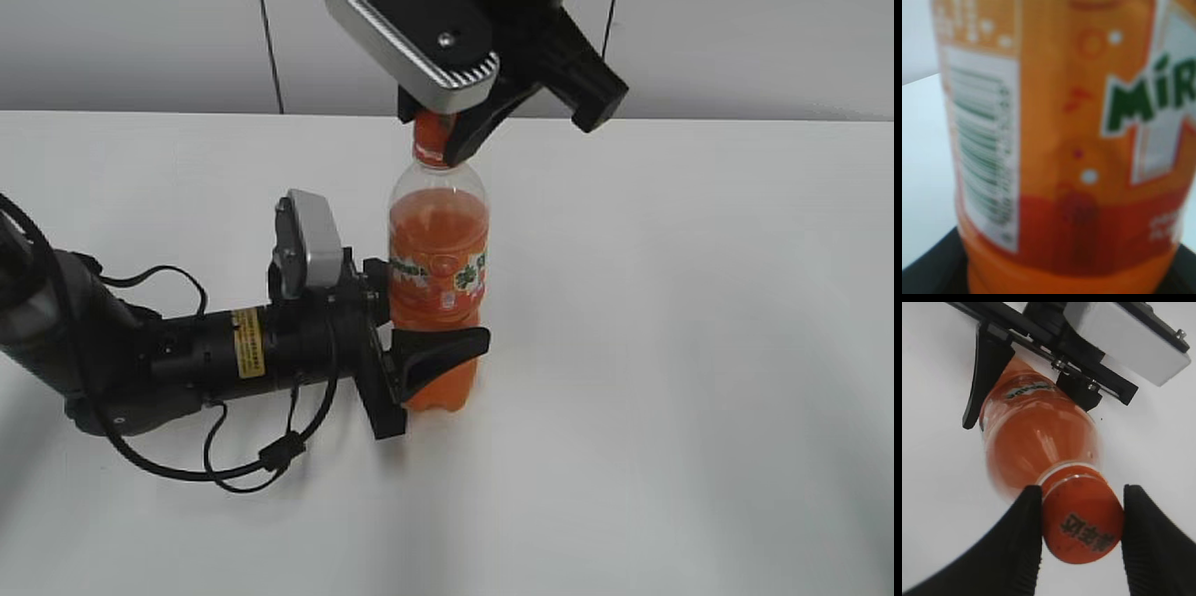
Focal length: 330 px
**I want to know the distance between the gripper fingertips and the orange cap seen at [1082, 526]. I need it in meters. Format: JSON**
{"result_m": 0.014}

